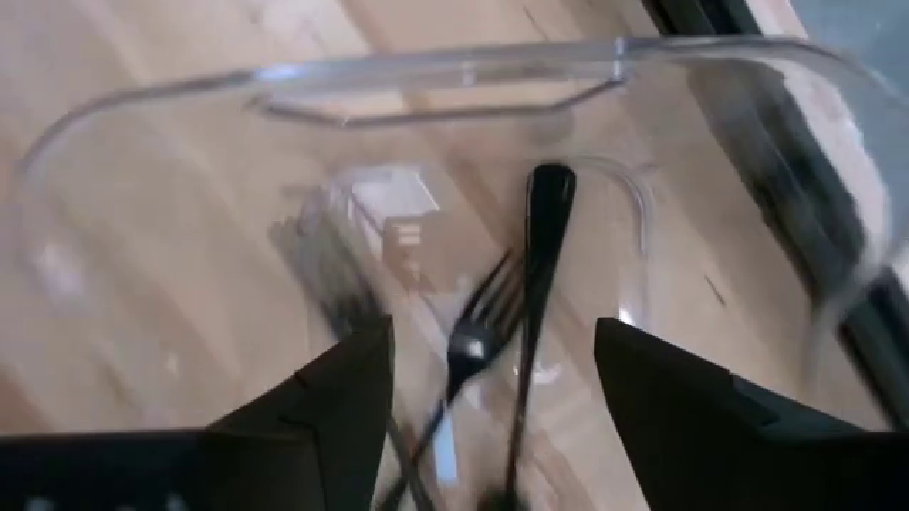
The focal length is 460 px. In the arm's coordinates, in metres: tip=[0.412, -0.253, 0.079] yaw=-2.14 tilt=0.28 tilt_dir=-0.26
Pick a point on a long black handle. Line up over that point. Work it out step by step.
Long black handle: pixel (540, 270)
Where the gripper would land: (506, 281)
Error right in the image ≈ 0.014 m
Error up in the image ≈ 0.006 m
Image right, in the arm's axes = (cos(yaw), sin(yaw)) = (cos(-2.14), sin(-2.14)) = (-0.539, -0.842)
Image up, in the arm's axes = (-sin(yaw), cos(yaw)) = (0.842, -0.539)
Move = error right * image right + error up * image up = 0.014 * (-0.539, -0.842) + 0.006 * (0.842, -0.539) = (-0.002, -0.015) m
New position = tip + move = (0.412, -0.253) + (-0.002, -0.015) = (0.410, -0.268) m
Distance to move = sqrt((-0.002)^2 + (-0.015)^2) = 0.015 m
Already lined up (within 0.02 m)? 0.015 < 0.02, so yes
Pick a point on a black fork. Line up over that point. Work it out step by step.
Black fork: pixel (476, 334)
Where the gripper would land: (506, 281)
Error right in the image ≈ -0.012 m
Error up in the image ≈ -0.023 m
Image right, in the arm's axes = (cos(yaw), sin(yaw)) = (cos(-2.14), sin(-2.14)) = (-0.539, -0.842)
Image up, in the arm's axes = (-sin(yaw), cos(yaw)) = (0.842, -0.539)
Move = error right * image right + error up * image up = -0.012 * (-0.539, -0.842) + (-0.023) * (0.842, -0.539) = (-0.013, 0.023) m
New position = tip + move = (0.412, -0.253) + (-0.013, 0.023) = (0.399, -0.230) m
Distance to move = sqrt((-0.013)^2 + 0.023^2) = 0.026 m
Already lined up (within 0.02 m)? 0.026 >= 0.02, so no
